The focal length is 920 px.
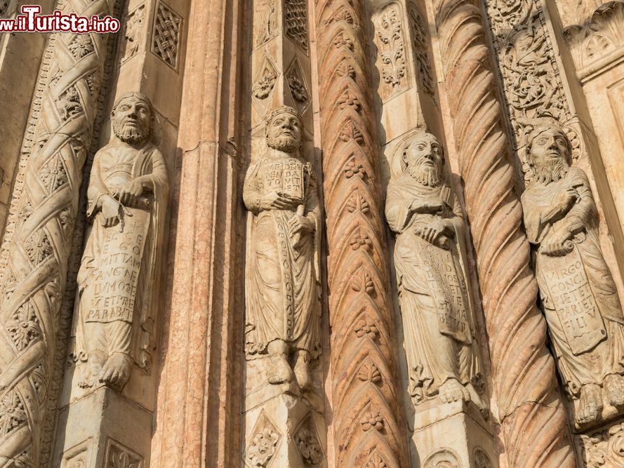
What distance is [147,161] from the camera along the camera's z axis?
530 centimetres

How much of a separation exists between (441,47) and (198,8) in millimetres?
1685

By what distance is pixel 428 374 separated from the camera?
4.60 meters

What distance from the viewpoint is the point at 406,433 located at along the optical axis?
452 cm

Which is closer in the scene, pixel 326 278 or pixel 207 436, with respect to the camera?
pixel 207 436

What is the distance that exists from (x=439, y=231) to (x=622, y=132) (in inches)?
63.0

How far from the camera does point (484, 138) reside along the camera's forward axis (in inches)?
215

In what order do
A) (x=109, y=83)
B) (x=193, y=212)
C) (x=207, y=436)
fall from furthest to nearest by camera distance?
(x=109, y=83)
(x=193, y=212)
(x=207, y=436)

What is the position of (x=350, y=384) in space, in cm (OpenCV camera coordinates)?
(19, 75, 457)

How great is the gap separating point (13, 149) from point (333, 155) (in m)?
1.96

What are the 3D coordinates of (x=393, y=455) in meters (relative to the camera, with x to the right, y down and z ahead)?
(0.38, 1.04, 4.30)

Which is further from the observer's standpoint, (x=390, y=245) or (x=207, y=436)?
(x=390, y=245)

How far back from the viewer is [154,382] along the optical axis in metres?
4.66

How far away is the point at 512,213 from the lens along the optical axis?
5.16 meters

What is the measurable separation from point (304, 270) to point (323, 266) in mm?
229

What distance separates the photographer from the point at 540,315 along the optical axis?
483cm

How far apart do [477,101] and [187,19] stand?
218 cm

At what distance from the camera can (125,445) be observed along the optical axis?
4.33m

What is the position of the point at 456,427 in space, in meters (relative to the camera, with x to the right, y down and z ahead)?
(0.69, 0.92, 4.35)

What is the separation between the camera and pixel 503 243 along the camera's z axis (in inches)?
198

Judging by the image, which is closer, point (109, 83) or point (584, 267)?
point (584, 267)

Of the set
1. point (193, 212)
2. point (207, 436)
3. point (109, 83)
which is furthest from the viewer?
point (109, 83)

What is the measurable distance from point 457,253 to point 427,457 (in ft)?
3.92
